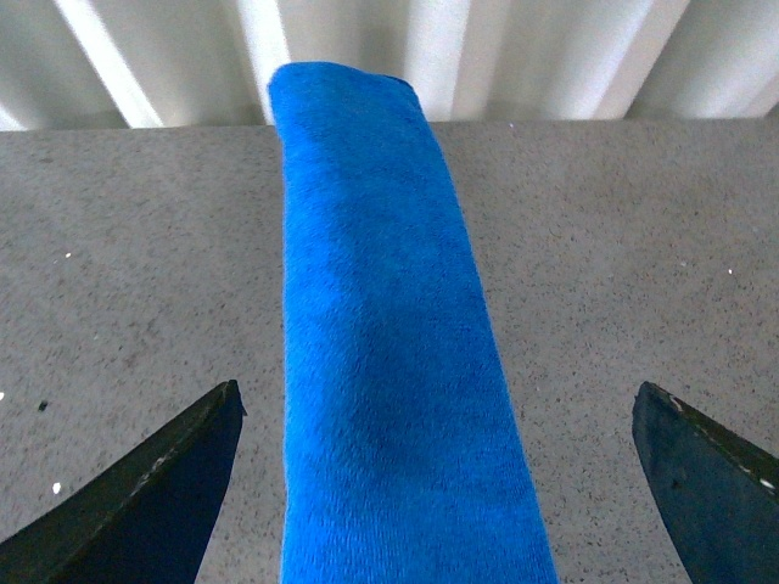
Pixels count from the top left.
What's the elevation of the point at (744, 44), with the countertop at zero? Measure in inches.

3.3 in

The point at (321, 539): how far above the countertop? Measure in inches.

5.7 in

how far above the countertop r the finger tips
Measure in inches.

9.7 in

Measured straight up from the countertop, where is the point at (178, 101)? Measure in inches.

0.9 in

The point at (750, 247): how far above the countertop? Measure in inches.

0.0 in

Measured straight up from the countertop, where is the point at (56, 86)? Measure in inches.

0.8 in

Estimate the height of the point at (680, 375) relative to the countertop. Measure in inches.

0.0 in

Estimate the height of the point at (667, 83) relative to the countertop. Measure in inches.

0.8 in

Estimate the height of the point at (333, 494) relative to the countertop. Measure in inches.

5.8 in

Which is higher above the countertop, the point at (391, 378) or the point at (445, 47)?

the point at (391, 378)

